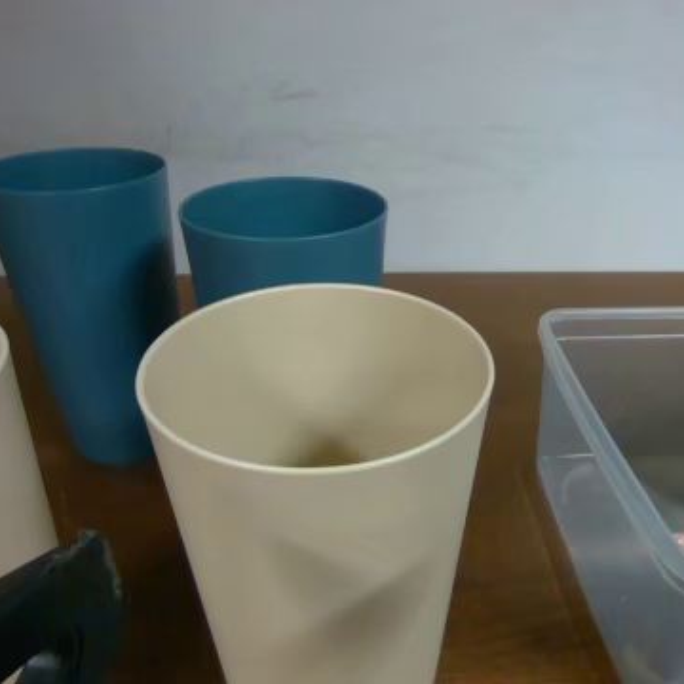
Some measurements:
[request] How far away from the viewer does the blue cup located at (75, 206) sit? No need to be exact.
[reply] 279 millimeters
[request] Let me know the depth of the container located at (654, 371). No need to be exact.
[reply] 359 millimeters
[request] The container located at (654, 371) from the blue cup located at (75, 206), distance? No need to be exact.
[reply] 314 millimeters
